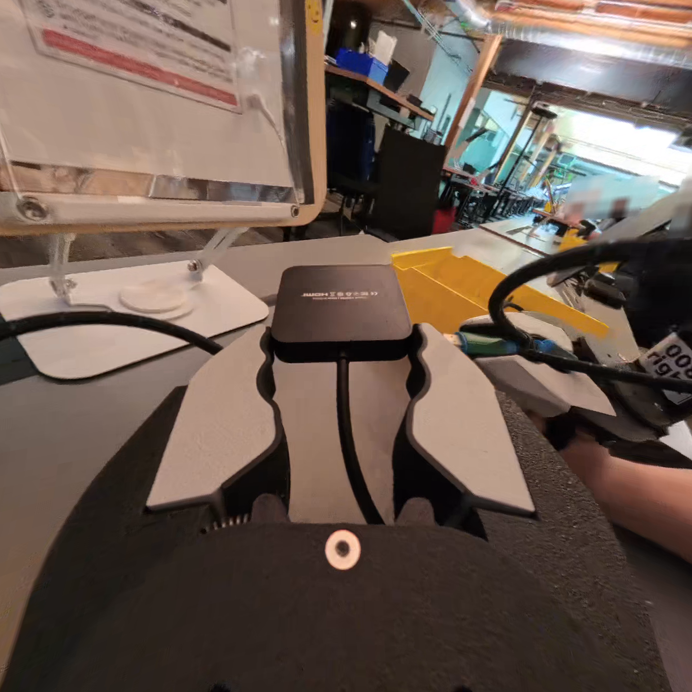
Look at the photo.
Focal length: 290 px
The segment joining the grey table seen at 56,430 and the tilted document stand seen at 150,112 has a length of 23 cm.
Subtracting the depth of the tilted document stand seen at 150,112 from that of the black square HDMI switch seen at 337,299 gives -6 cm.
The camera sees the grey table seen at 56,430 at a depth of 20 cm.
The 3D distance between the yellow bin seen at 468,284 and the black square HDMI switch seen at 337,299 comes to 47 cm.
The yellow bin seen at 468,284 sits 54 cm from the camera.
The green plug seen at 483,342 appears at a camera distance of 17 cm.
